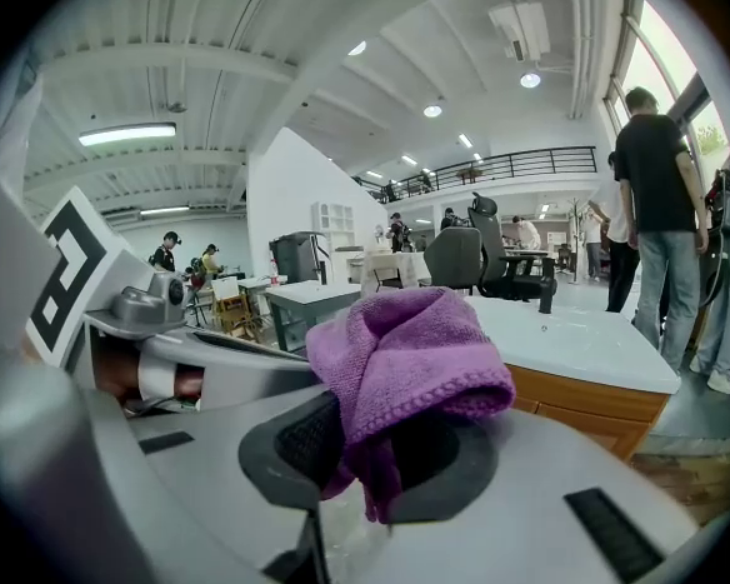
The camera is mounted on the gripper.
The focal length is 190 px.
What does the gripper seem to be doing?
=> Holding a purple cloth
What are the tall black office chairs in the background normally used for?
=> Sitting on
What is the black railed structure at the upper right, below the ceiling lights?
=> A balcony railing
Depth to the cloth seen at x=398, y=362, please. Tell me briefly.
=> 0.08 metres from the camera.
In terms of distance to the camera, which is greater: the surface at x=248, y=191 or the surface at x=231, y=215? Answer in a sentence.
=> The surface at x=231, y=215, it's more distant.
